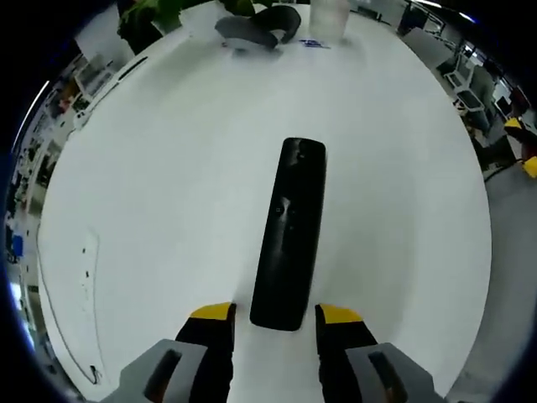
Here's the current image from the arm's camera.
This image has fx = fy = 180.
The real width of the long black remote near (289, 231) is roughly 3.9 cm.
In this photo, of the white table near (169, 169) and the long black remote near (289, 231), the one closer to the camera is the long black remote.
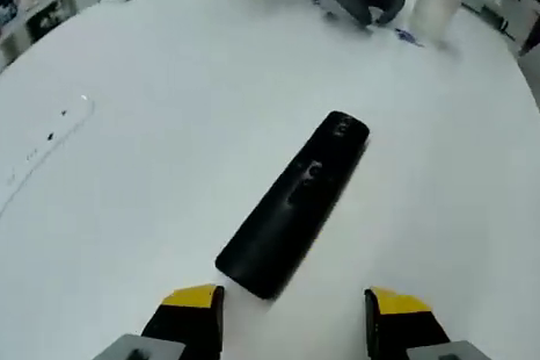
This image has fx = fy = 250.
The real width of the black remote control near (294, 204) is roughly 4.2 cm.
